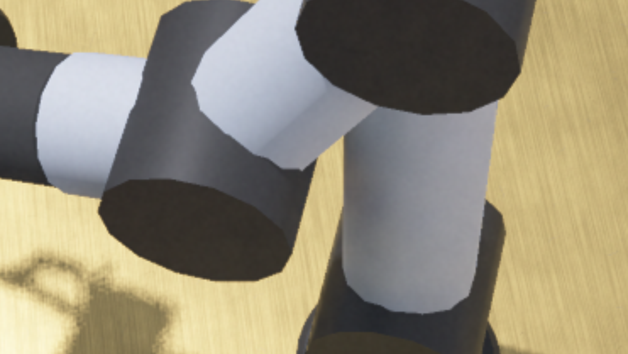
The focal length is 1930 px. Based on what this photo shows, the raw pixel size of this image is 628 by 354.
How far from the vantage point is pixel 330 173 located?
1077mm

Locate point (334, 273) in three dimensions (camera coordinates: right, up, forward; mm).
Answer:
(9, -45, 902)

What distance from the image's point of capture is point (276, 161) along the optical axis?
740 millimetres

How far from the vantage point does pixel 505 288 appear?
1.042m

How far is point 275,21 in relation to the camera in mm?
710

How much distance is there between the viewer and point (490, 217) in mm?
915

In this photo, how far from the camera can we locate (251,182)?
2.399 ft

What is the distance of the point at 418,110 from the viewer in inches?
27.70

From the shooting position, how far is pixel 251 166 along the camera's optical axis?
73.4 centimetres

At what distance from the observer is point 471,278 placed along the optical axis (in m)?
0.882
